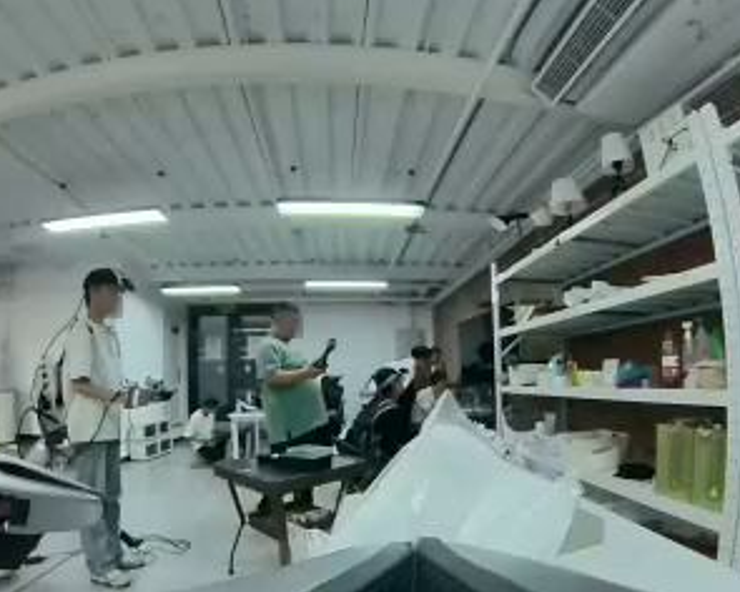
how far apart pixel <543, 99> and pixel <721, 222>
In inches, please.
52.2

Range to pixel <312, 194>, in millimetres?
3686

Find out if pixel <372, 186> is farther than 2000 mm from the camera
Yes.

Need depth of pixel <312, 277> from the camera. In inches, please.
219.8

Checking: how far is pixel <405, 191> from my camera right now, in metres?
3.641

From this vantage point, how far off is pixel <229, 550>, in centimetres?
204.5

